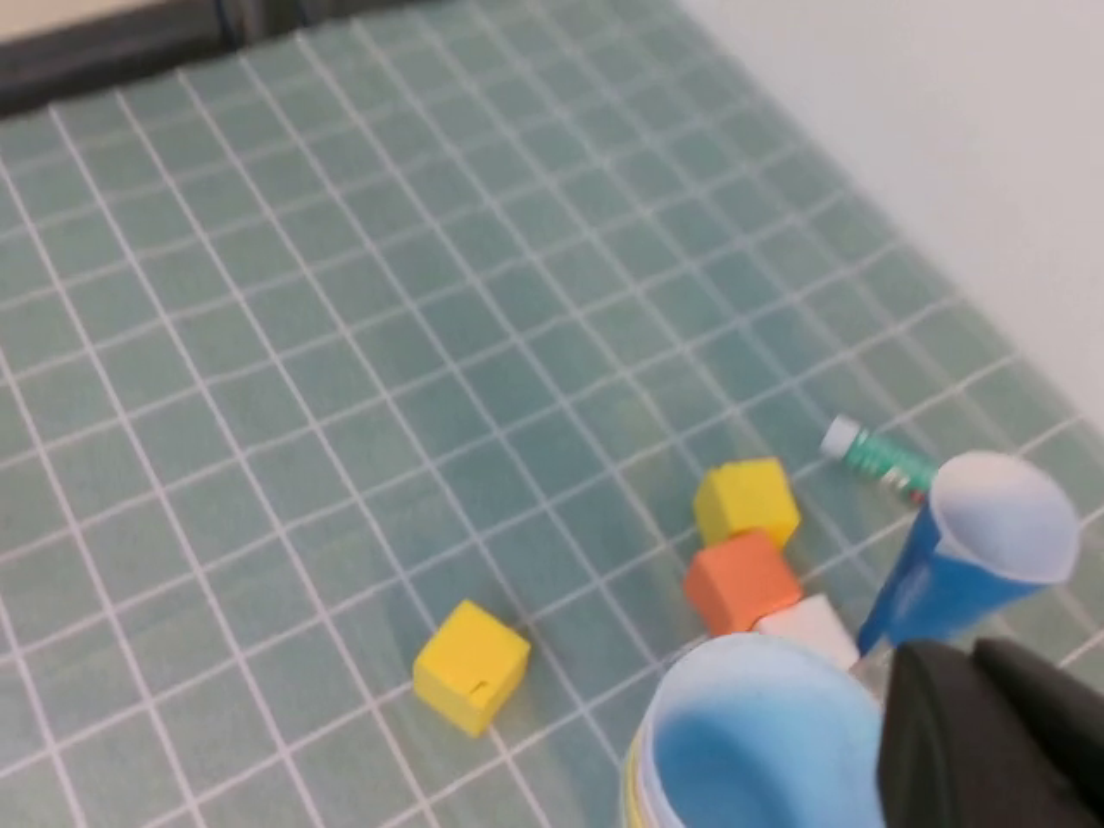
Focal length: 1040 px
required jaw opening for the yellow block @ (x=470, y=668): 3.9 cm
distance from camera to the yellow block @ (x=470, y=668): 41.5 cm
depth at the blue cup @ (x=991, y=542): 38.7 cm
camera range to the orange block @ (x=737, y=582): 44.5 cm
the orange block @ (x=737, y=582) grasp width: 4.4 cm
